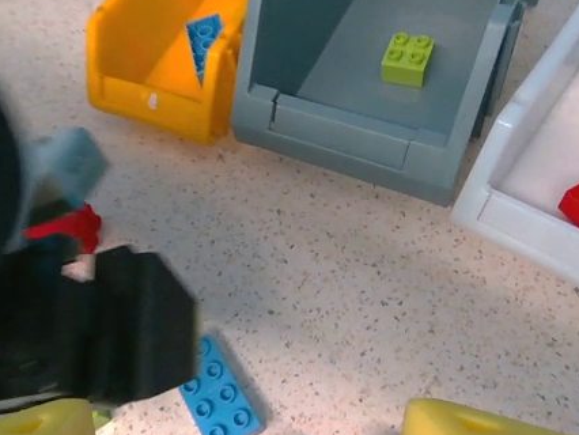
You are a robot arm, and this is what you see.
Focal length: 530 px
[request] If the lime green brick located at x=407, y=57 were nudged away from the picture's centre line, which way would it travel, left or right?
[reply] right
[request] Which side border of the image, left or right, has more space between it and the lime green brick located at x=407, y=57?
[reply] left
